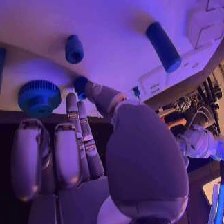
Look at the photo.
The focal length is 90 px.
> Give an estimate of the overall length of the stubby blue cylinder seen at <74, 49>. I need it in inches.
around 0.7 in
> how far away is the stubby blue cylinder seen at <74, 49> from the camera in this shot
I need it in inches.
around 2.0 in
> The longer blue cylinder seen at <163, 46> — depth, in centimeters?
around 5.7 cm
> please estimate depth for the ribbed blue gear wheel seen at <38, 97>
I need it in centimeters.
around 9.3 cm
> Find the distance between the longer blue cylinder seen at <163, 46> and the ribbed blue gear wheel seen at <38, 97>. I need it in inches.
around 5.3 in
